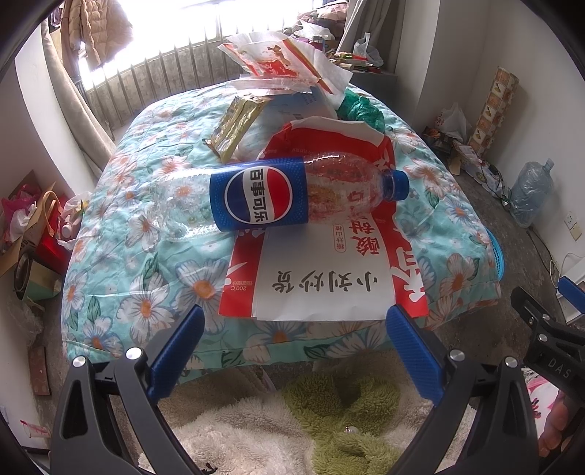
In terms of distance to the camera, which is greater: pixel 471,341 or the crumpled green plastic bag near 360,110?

pixel 471,341

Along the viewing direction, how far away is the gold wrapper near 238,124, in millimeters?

approx. 258 mm

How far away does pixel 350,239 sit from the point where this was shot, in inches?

approx. 6.8 in

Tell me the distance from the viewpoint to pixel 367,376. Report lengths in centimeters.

approx. 19.2 cm

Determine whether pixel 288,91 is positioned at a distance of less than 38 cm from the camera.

yes

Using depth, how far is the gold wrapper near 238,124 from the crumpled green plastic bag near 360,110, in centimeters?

approx. 16.9 cm

